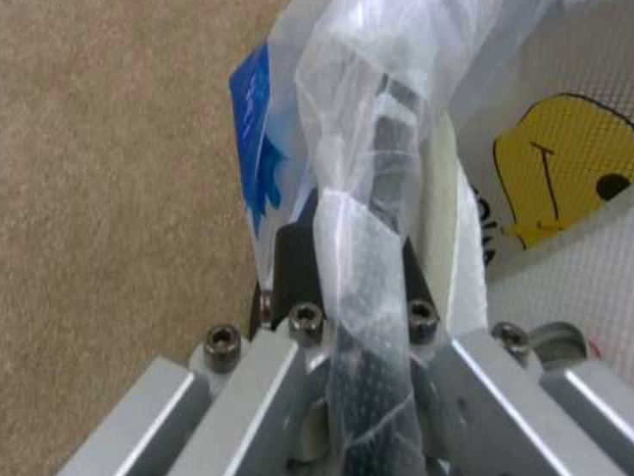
I wonder if the point at (143, 191) is further away from the camera than the point at (516, 110).
Yes.
Could you estimate how far the point at (134, 99) is from the camera? Tell me briefly.
Roughly 41.6 centimeters from the viewpoint.
The point at (536, 66) is how far from the camera? Tell me briefly.
Maybe 18.2 centimeters.
Which of these two is further from the camera: the point at (79, 309), the point at (461, 60)? Tell me briefly.
The point at (79, 309), I'd say.
Determine whether the point at (56, 382) is located at a distance greater than 24 centimeters from the camera.
Yes.
